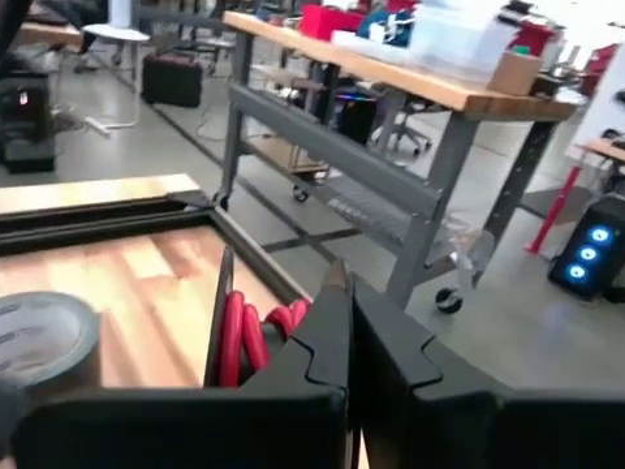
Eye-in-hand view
1. Estimate depth: point x=387, y=245.
A) 2.18 m
B) 1.47 m
B) 1.47 m
2. From this vantage point, how far off is point x=202, y=336?
A) 0.23 m
B) 0.46 m
C) 0.11 m
B) 0.46 m
3. Is it point x=139, y=237 or point x=284, y=150 that's farther from the camera?
A) point x=284, y=150
B) point x=139, y=237
A) point x=284, y=150
